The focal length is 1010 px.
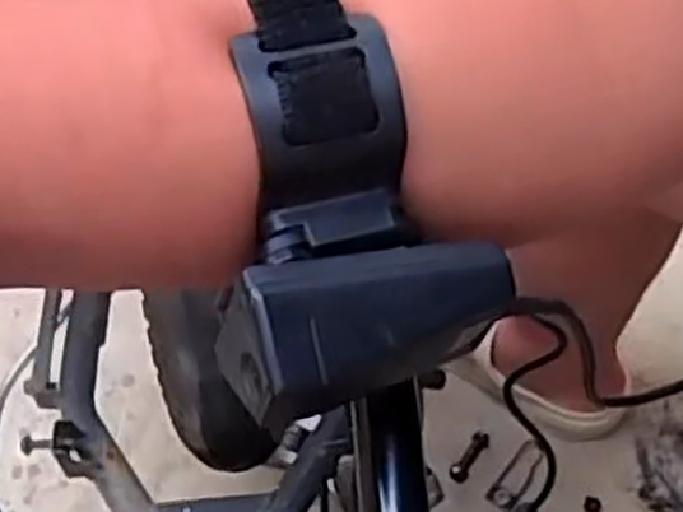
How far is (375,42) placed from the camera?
0.237 metres

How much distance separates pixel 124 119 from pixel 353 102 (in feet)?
0.165

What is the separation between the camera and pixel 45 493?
3.081ft

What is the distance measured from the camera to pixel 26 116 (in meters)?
0.212

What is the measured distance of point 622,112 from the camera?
0.265 m

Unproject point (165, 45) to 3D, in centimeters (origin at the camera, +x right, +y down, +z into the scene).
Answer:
(-3.9, -4.6, 22.4)

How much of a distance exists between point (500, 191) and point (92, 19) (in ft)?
0.354

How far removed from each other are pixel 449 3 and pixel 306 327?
85 millimetres

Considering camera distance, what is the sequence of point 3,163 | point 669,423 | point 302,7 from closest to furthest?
point 3,163 → point 302,7 → point 669,423

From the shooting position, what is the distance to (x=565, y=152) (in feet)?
0.862

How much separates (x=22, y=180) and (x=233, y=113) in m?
0.048

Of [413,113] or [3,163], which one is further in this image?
[413,113]

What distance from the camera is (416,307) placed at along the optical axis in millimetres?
236

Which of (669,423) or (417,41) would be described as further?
(669,423)

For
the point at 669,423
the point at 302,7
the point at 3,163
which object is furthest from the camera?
the point at 669,423

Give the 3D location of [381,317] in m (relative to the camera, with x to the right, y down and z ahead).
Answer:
(0.009, 0.014, 0.231)

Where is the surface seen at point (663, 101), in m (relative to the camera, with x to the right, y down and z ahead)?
(0.083, -0.040, 0.267)

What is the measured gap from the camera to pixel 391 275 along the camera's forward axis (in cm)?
23.6

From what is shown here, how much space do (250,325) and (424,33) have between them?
0.265 feet

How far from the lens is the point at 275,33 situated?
232mm

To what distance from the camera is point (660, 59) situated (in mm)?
264

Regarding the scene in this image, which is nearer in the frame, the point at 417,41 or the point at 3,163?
the point at 3,163
